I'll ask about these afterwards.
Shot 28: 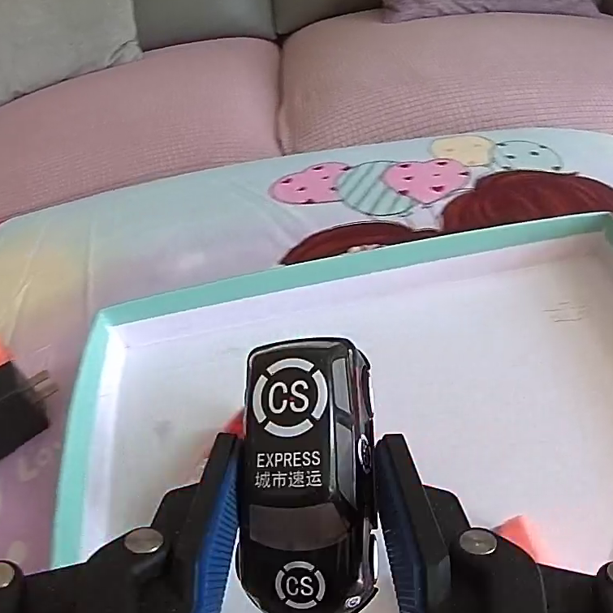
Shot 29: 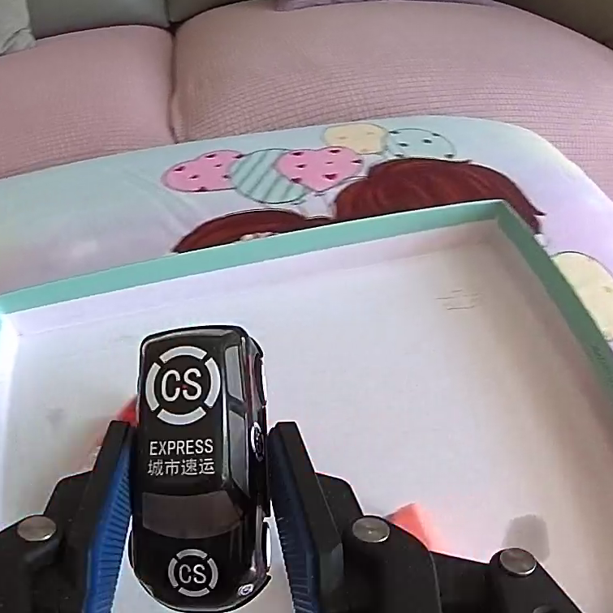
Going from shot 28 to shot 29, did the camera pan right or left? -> Right.
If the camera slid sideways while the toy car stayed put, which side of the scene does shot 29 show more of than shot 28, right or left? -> Right.
